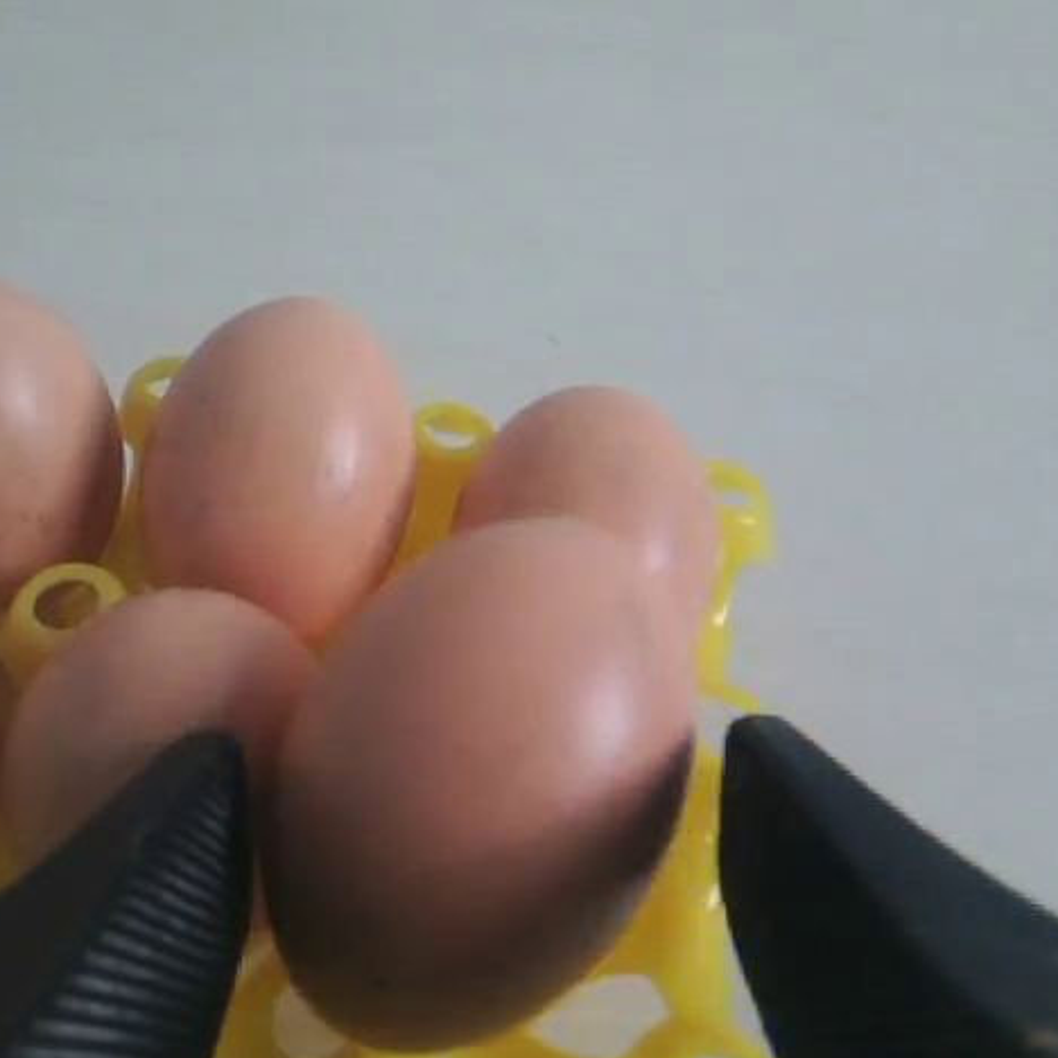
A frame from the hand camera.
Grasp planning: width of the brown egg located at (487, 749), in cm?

3.8 centimetres

